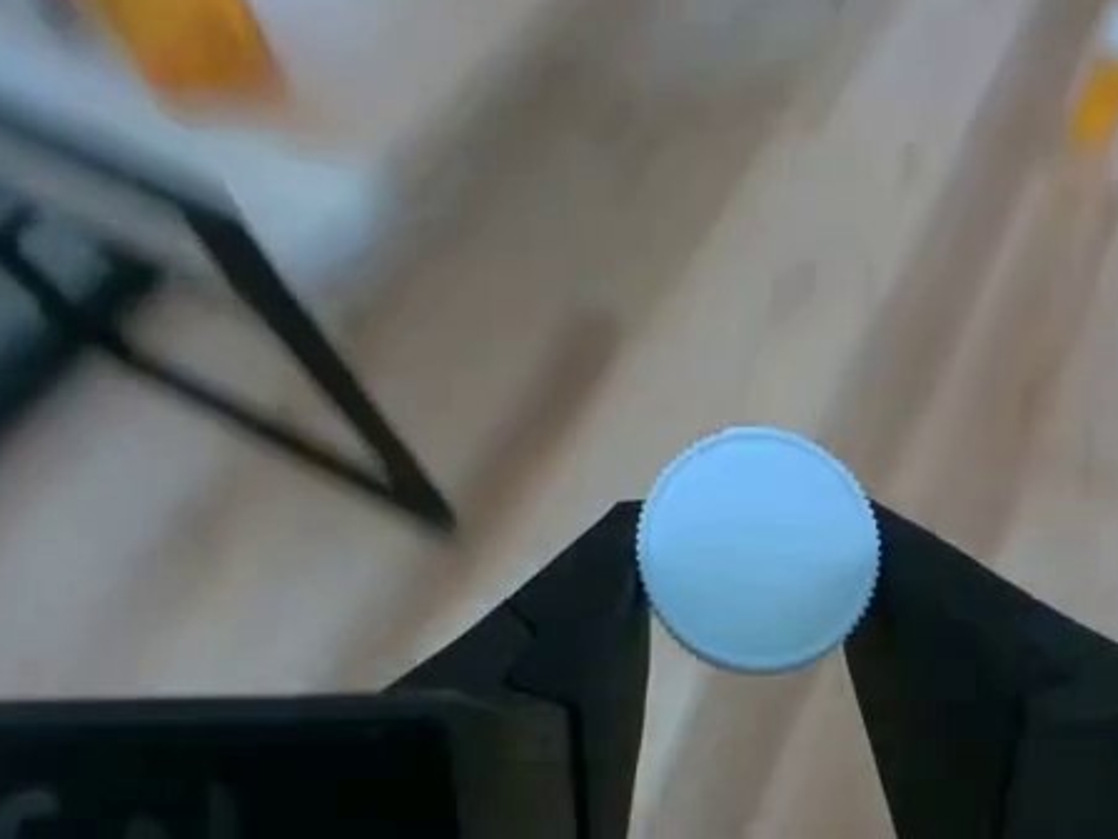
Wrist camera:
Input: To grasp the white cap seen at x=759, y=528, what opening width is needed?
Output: 0.025 metres
